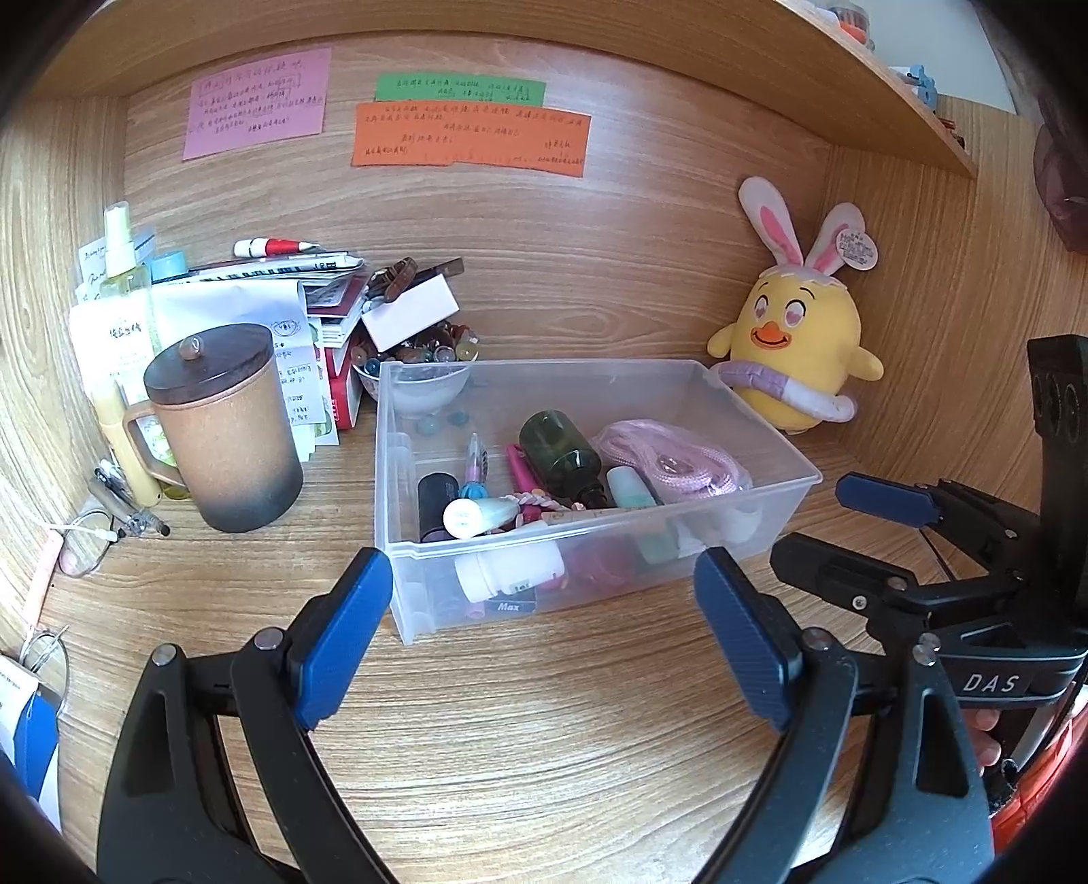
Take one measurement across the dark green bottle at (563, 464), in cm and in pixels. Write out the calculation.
Actual size ≈ 3.9 cm
Edges: (539, 480), (591, 447)
Size in pixels = √((591 - 539)² + (480 - 447)²) = 62 px
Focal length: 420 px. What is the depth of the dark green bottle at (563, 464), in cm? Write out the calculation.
Distance = focal length × actual size / size in pixels = 420 × 3.9 / 62 = 26.4 cm
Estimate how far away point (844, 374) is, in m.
0.33
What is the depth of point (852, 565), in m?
0.10
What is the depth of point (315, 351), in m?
0.26
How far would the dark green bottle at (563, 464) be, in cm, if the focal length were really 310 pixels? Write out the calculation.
Distance = focal length × actual size / size in pixels = 310 × 3.9 / 62 = 19.5 cm
